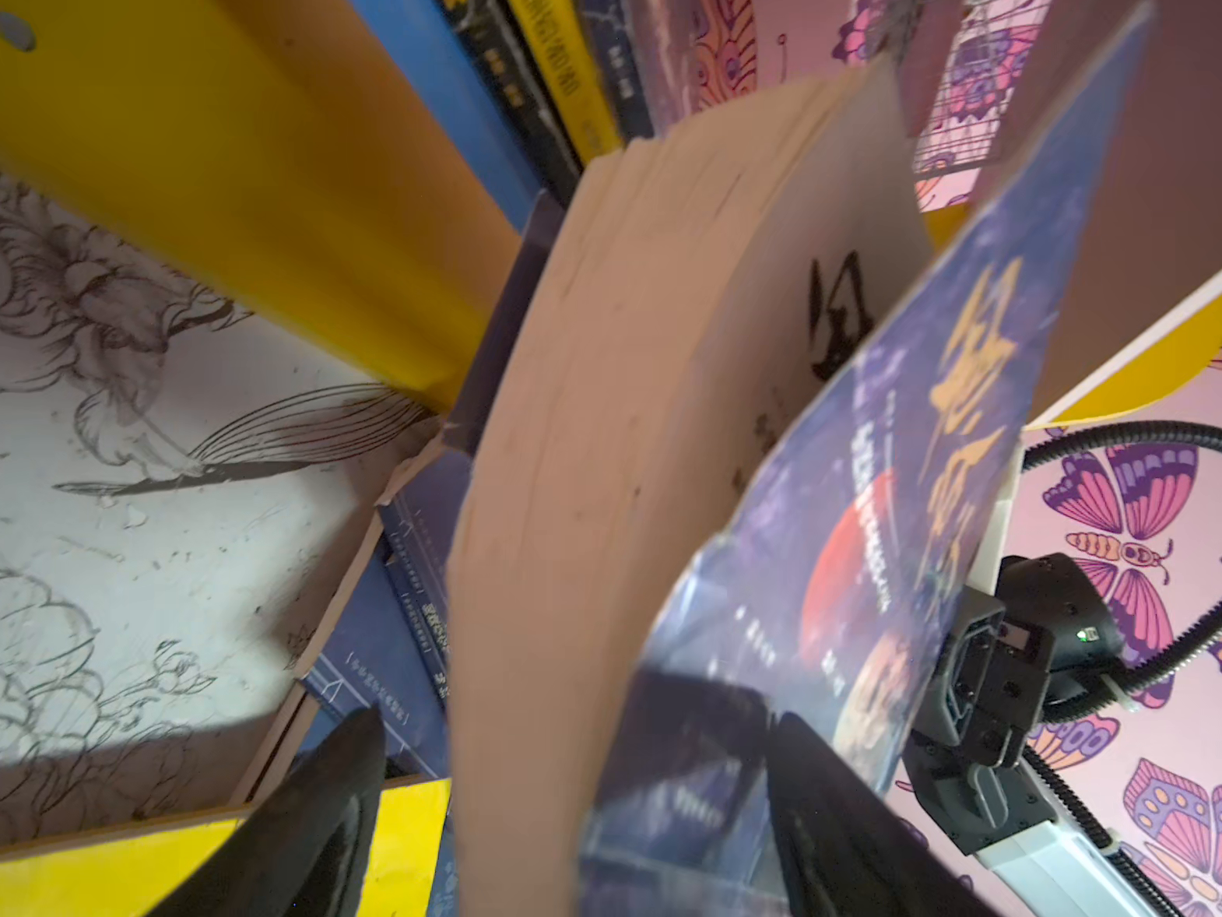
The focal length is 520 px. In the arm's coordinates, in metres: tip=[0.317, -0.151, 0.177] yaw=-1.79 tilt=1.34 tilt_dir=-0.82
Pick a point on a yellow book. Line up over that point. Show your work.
Yellow book: at (595, 117)
Spot straight below the gripper: (28, 742)
Offset right in the picture ~ 0.002 m
Offset up in the picture ~ 0.163 m
Picture right, in the arm's axes = (cos(yaw), sin(yaw)) = (cos(-1.79), sin(-1.79)) = (-0.217, -0.976)
Picture up, in the arm's axes = (-sin(yaw), cos(yaw)) = (0.976, -0.217)
Move = offset right * picture right + offset up * picture up = 0.002 * (-0.217, -0.976) + 0.163 * (0.976, -0.217) = (0.159, -0.037) m
New position = tip + move = (0.317, -0.151) + (0.159, -0.037) = (0.476, -0.188) m
Length of the move = sqrt(0.159**2 + (-0.037)**2) = 0.163 m
Lined up already (within 0.02 m)? 0.163 >= 0.02, so no
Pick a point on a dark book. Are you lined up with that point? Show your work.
Dark book: at (605, 23)
Spot straight below the gripper: (28, 742)
Offset right in the picture ~ -0.018 m (measured in the arm's xy plane; from this camera angle, the point appears right of the landing spot)
Offset up in the picture ~ 0.169 m
Picture right, in the arm's axes = (cos(yaw), sin(yaw)) = (cos(-1.79), sin(-1.79)) = (-0.217, -0.976)
Picture up, in the arm's axes = (-sin(yaw), cos(yaw)) = (0.976, -0.217)
Move = offset right * picture right + offset up * picture up = -0.018 * (-0.217, -0.976) + 0.169 * (0.976, -0.217) = (0.169, -0.019) m
New position = tip + move = (0.317, -0.151) + (0.169, -0.019) = (0.486, -0.170) m
Length of the move = sqrt(0.169**2 + (-0.019)**2) = 0.170 m
Lined up (within 0.02 m)? 0.170 >= 0.02, so no
